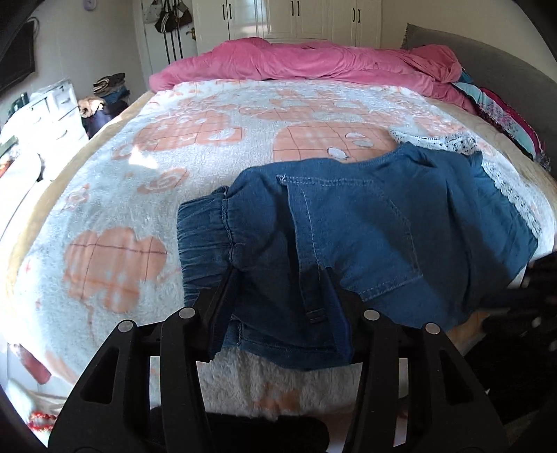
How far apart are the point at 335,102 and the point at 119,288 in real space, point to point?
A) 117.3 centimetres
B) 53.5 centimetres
B
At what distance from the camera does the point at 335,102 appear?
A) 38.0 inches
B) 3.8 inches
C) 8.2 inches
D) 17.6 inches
D
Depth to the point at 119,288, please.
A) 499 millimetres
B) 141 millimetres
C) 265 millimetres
B
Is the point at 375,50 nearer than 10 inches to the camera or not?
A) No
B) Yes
A
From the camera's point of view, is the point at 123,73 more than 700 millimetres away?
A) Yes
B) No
A
